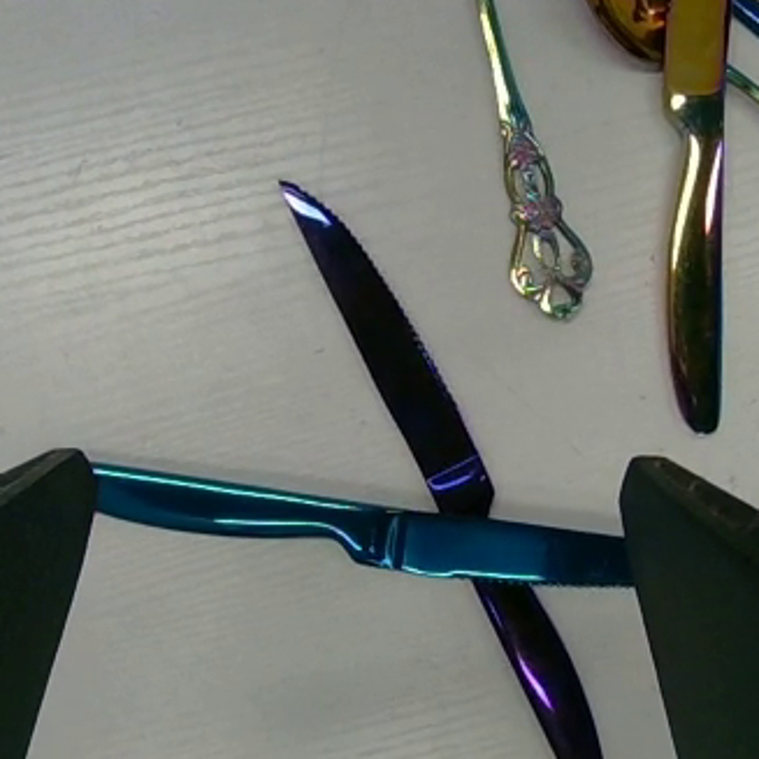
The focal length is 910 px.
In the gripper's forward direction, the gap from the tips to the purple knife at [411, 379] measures 9.5 cm.
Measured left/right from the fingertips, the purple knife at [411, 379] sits 1.2 cm right.
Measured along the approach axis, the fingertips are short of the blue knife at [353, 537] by 5.6 cm.
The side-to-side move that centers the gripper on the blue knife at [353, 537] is 0.6 cm left.
